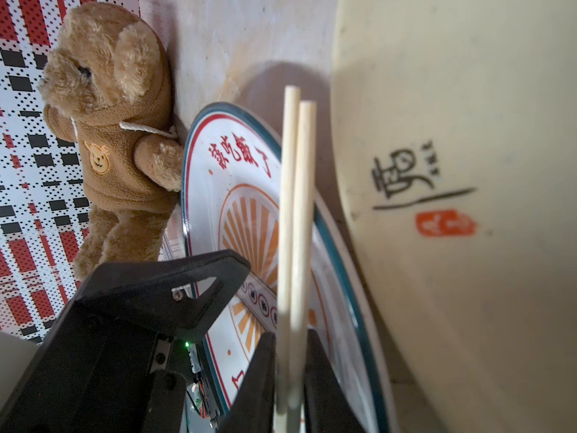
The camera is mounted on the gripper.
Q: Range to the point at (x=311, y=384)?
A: 7.3 cm
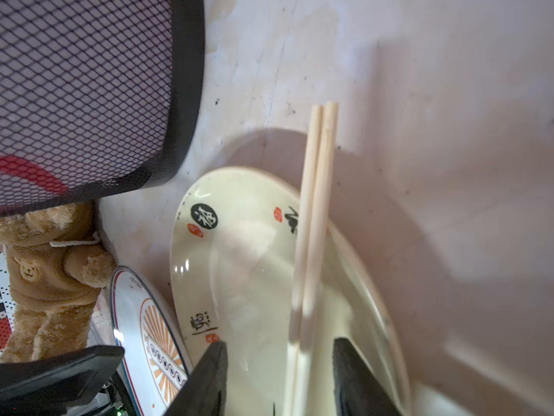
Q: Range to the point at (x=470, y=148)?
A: 7.5 cm
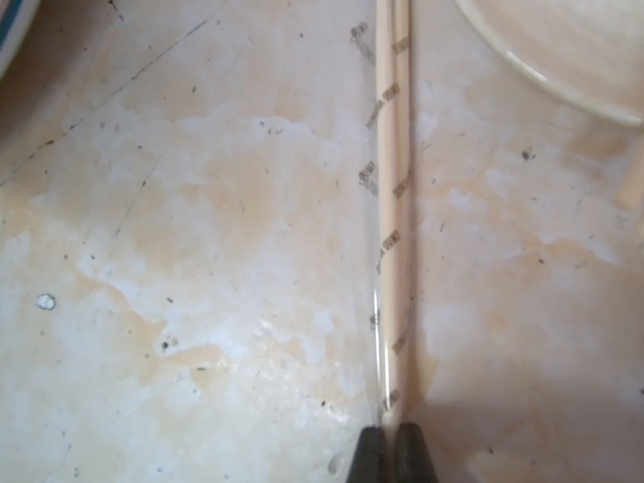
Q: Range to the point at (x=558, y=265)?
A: 9.0 cm
